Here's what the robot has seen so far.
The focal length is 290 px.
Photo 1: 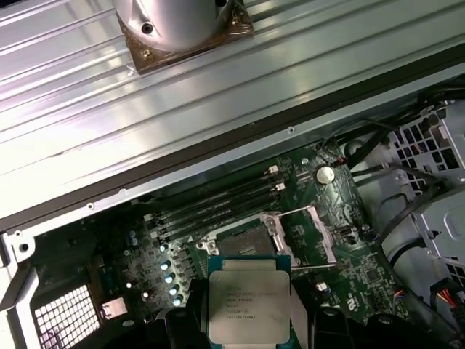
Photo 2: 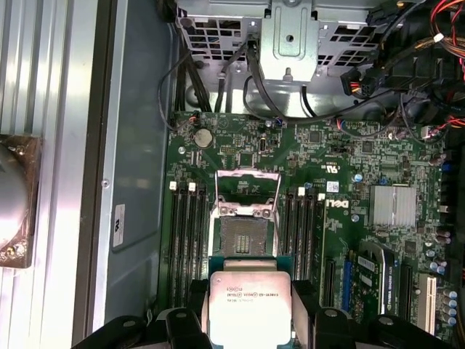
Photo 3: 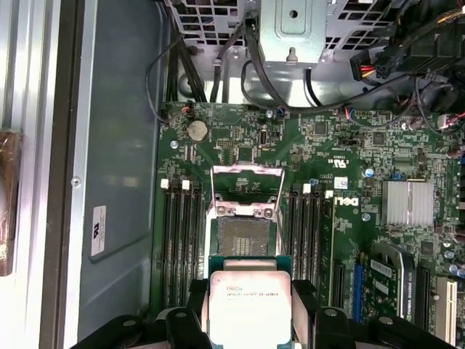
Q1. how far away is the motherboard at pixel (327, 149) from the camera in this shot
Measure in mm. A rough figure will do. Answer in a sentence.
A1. The depth of the motherboard at pixel (327, 149) is 287mm.

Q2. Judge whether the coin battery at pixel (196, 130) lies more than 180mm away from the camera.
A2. Yep

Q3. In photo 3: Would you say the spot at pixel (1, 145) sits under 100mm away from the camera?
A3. Nope

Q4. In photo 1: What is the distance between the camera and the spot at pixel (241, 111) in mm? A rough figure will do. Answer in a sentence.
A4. The spot at pixel (241, 111) lies at roughly 363mm from the camera.

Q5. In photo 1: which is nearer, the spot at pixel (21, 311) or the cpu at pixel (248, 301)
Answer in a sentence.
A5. When the spot at pixel (21, 311) and the cpu at pixel (248, 301) are compared by distance to the camera, the closer is the cpu at pixel (248, 301).

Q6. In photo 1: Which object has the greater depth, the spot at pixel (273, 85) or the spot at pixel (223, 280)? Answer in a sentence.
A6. Of the spot at pixel (273, 85) and the spot at pixel (223, 280), the more distant from the viewpoint is the spot at pixel (273, 85).

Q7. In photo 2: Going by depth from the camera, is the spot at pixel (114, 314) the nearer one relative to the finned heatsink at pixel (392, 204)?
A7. Yep

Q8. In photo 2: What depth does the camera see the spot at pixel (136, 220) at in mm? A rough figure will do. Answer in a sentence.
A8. Relative to the camera, the spot at pixel (136, 220) sits at a depth of 248mm.

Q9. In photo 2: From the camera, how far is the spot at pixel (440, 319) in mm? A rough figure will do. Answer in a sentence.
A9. Measured from the camera, the spot at pixel (440, 319) is 304mm away.

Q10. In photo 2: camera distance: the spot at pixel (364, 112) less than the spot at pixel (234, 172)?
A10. Nope

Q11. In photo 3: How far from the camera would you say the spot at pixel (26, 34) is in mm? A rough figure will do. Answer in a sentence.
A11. From where the picture was taken, the spot at pixel (26, 34) is about 324mm away.

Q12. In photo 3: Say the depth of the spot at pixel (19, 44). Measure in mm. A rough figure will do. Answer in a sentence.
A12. The spot at pixel (19, 44) is at a depth of 324mm.

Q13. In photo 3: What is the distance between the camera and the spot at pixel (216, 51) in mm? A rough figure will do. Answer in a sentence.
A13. Seen from the camera, the spot at pixel (216, 51) lies at a depth of 308mm.

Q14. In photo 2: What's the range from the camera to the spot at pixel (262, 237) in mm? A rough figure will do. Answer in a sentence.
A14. The camera depth at the spot at pixel (262, 237) is 313mm.

